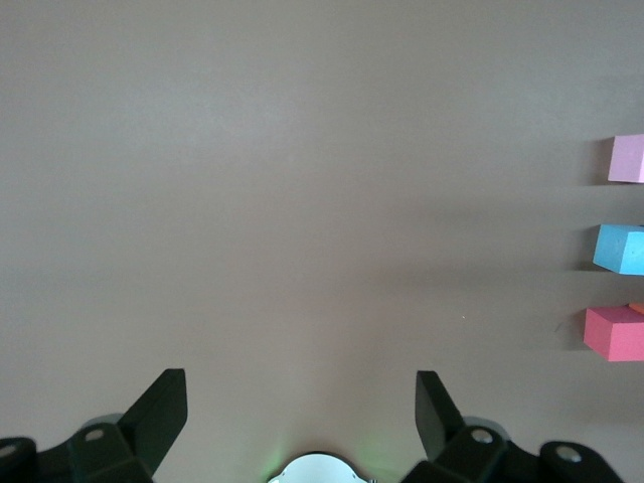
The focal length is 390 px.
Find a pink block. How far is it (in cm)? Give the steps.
Pixel: (614, 334)
Edges: (613, 307), (613, 360)
Size in the image = 360 - 307 = 53 px
Actual size ≈ 8.2 cm
Distance from the camera = focal length · actual size / size in the image = 390 · 8.2 / 53 = 60.3 cm
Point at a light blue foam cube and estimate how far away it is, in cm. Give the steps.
Pixel: (620, 242)
Edges: (618, 225), (618, 272)
Size in the image = 272 - 225 = 47 px
Actual size ≈ 6.5 cm
Distance from the camera = focal length · actual size / size in the image = 390 · 6.5 / 47 = 53.9 cm
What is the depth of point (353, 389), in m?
0.661
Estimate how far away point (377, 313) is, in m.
0.628
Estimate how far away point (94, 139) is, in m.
0.587
